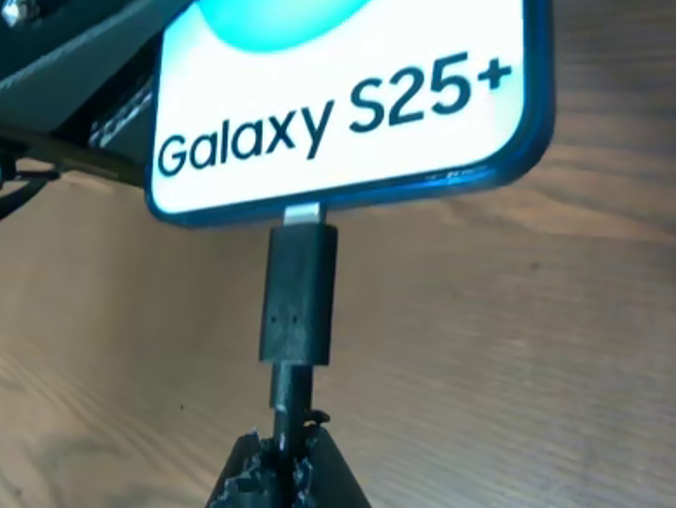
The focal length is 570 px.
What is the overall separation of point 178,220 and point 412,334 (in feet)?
0.66

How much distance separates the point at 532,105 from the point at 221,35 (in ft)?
0.18

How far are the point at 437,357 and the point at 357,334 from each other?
4.5 cm

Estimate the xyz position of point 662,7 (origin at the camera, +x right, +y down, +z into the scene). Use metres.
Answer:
(0.145, -0.111, 0.277)

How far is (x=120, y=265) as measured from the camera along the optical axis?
0.42 m

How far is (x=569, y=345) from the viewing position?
244 millimetres

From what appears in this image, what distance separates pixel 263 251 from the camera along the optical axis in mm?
352

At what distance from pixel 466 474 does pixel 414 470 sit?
2.4 centimetres

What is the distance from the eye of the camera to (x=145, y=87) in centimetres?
12.5

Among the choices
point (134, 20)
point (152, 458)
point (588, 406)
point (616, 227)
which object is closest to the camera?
point (134, 20)

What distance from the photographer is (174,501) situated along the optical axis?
318 millimetres

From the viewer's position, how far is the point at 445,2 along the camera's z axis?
8.1 centimetres

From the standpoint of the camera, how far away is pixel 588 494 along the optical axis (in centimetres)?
22.1

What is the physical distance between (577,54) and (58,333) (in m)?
0.41

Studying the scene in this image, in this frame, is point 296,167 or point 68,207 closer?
point 296,167

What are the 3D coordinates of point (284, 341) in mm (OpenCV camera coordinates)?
(-8, 13, 83)

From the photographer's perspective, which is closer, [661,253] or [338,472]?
[338,472]

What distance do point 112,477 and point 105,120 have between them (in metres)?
0.30

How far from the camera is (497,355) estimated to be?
0.843ft

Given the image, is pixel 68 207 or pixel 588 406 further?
pixel 68 207

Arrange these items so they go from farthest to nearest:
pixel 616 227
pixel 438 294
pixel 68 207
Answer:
pixel 68 207 > pixel 438 294 > pixel 616 227

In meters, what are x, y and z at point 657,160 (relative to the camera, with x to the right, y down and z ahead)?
(0.132, -0.038, 0.254)

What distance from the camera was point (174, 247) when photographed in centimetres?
39.7
